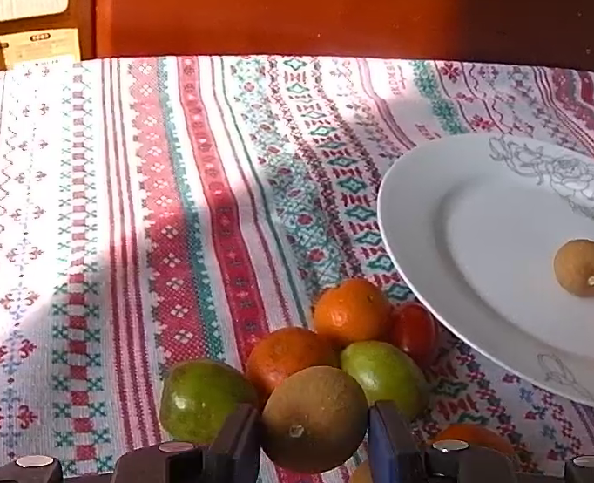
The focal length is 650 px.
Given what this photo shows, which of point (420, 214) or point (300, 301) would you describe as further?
point (420, 214)

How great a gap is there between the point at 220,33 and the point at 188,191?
150 mm

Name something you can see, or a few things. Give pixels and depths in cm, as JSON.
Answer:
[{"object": "white plate", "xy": [502, 201], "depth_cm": 34.4}, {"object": "brown kiwi", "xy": [315, 418], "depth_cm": 14.2}, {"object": "patterned tablecloth", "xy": [13, 254], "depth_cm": 27.2}]

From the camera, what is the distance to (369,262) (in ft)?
0.976

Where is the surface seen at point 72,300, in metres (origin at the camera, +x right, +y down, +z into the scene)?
(-0.090, 0.023, 0.249)

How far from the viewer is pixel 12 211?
296 mm

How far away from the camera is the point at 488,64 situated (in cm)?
46.4

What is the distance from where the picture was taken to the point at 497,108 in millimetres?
435

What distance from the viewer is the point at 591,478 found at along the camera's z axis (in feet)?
0.283

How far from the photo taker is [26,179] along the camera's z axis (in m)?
0.315

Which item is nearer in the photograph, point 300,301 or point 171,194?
point 300,301

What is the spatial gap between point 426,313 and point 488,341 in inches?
1.07

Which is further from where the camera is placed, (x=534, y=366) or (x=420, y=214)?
(x=420, y=214)

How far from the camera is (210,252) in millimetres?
291

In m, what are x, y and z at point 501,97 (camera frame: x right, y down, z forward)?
(0.146, -0.104, 0.444)

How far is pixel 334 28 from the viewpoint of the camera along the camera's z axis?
434 millimetres

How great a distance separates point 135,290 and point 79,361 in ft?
0.142

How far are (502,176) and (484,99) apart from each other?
0.329ft
